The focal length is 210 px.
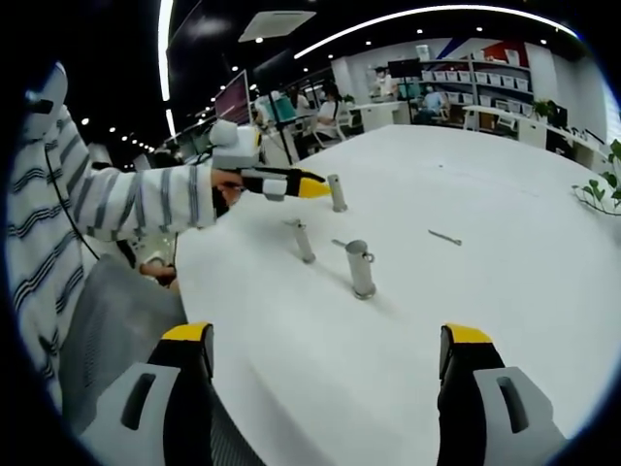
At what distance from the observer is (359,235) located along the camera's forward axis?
0.963 feet

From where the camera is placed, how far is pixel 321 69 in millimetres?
4433

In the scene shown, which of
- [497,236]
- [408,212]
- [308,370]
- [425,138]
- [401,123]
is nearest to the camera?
[308,370]

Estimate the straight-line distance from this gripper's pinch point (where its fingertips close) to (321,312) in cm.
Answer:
8.4

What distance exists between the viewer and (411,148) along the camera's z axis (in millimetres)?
574

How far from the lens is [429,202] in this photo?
31.6 centimetres

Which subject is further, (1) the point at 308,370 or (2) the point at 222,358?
(2) the point at 222,358

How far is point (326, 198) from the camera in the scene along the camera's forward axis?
0.416m

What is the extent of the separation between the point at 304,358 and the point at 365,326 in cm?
6.6

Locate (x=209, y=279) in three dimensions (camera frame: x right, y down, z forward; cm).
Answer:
(-18.4, 7.0, 30.0)

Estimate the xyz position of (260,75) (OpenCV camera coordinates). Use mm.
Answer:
(-584, -1571, 1482)

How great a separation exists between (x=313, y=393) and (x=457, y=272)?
0.194 meters

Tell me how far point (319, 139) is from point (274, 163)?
0.631m

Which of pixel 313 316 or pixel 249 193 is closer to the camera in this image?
pixel 313 316

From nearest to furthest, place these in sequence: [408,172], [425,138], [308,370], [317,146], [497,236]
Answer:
[308,370] → [497,236] → [408,172] → [425,138] → [317,146]

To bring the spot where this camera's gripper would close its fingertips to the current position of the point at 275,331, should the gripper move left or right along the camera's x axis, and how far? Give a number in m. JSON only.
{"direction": "left", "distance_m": 0.053}

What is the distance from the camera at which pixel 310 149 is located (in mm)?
2378

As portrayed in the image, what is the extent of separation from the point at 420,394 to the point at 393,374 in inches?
1.24

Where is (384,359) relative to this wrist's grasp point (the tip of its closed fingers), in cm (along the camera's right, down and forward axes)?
(5.1, 4.4, 2.3)

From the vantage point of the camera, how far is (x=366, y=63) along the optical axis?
392.1 cm

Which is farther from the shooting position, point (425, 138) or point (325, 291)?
point (425, 138)

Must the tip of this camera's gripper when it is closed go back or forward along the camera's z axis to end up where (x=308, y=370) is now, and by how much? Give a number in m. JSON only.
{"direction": "forward", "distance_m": 0.032}

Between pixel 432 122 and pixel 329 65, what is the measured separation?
3.513m

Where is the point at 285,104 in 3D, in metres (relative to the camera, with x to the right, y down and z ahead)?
(-0.328, -1.245, 1.630)

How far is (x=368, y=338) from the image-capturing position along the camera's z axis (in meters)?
0.170

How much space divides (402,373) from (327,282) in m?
0.134

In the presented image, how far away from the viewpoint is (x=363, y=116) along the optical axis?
121.07 inches
